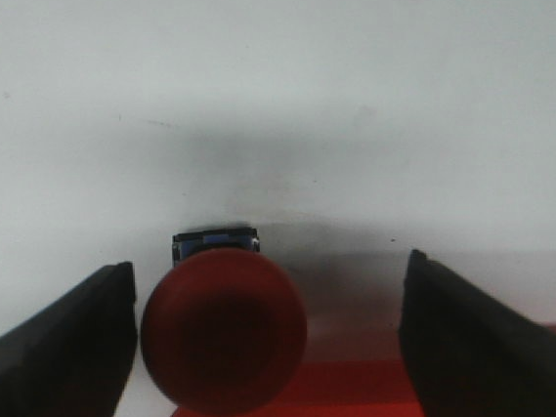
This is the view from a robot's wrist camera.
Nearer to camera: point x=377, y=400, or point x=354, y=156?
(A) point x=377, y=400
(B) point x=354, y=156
A
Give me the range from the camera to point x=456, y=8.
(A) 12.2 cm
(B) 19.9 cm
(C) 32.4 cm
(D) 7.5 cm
B
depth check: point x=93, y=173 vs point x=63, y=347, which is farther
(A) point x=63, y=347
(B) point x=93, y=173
B
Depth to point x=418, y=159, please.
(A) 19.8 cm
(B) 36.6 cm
A
